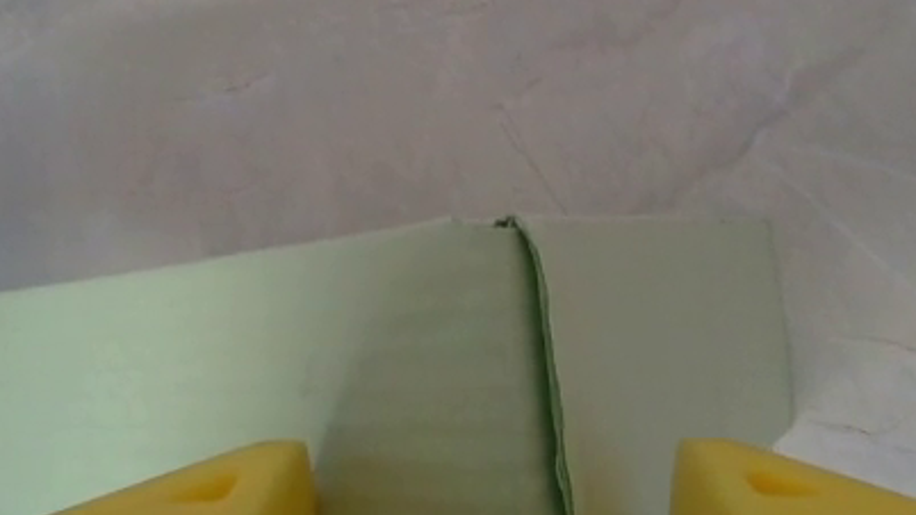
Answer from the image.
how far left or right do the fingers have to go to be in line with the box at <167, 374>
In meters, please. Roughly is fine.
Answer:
From here, 0.04 meters left.
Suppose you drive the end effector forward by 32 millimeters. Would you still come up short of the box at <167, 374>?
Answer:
Nope.
